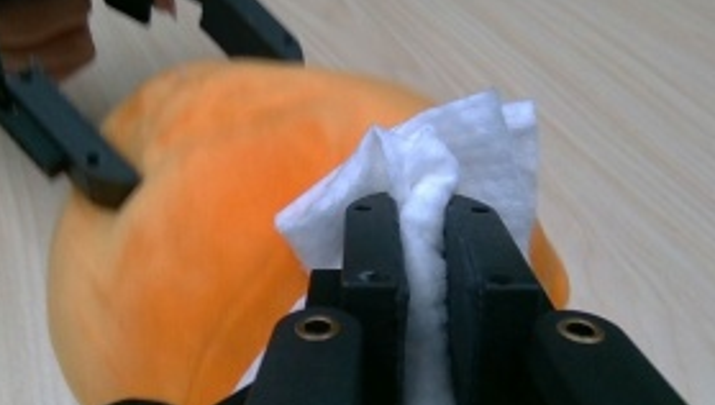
- Given the spot at (313, 303) and the white wipe @ (429, 198), return the one closer to the camera.
= spot at (313, 303)
- Given the spot at (262, 167) and the spot at (498, 34), return the one closer to the camera.
= spot at (262, 167)
- Given the spot at (557, 83) and the spot at (588, 214), return the one closer to the camera.
= spot at (588, 214)
- Given the spot at (52, 155) and the spot at (190, 8), return the one closer to the camera.
= spot at (52, 155)
- Estimate the true distance between the spot at (498, 34) and the white wipe @ (429, 198). In inches, please.
= 9.9
